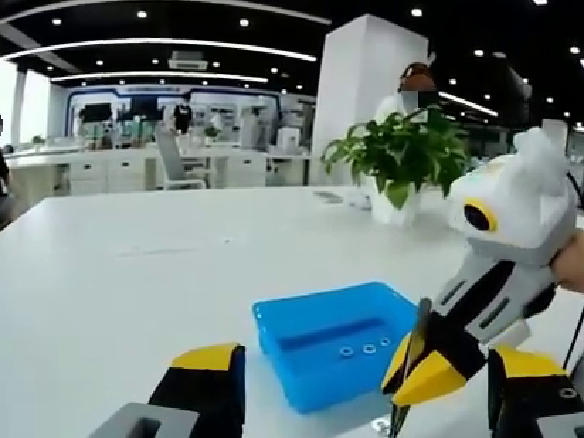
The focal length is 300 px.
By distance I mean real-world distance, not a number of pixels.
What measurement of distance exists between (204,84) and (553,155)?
5.363 metres

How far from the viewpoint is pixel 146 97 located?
442.6 cm

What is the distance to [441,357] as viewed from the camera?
15.1 centimetres

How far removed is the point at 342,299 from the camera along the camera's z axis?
0.339 meters

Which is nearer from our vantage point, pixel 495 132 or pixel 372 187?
pixel 372 187

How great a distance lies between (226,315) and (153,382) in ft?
0.469

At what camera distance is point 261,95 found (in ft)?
15.725

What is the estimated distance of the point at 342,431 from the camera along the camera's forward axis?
202 mm

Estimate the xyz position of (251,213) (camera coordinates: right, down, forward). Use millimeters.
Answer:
(-114, -15, 837)

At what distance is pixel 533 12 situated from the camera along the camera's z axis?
1.595 metres

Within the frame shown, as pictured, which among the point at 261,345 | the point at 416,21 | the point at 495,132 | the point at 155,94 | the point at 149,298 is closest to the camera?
the point at 261,345

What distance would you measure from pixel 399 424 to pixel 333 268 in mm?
355

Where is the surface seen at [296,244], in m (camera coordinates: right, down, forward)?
(0.010, 0.053, 0.626)

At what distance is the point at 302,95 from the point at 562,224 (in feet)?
17.118

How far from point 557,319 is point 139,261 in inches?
27.75

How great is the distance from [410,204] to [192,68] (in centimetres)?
504.2

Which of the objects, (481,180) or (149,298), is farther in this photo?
(149,298)

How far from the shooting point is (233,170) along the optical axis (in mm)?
2700

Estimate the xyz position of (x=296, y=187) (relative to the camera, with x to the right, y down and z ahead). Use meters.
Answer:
(0.019, -0.126, 1.218)

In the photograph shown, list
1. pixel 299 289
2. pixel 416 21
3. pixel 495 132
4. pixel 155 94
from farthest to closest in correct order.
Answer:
pixel 155 94, pixel 495 132, pixel 416 21, pixel 299 289

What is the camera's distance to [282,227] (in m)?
0.725

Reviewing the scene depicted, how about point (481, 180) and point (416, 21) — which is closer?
point (481, 180)

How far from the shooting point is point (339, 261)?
0.550 m
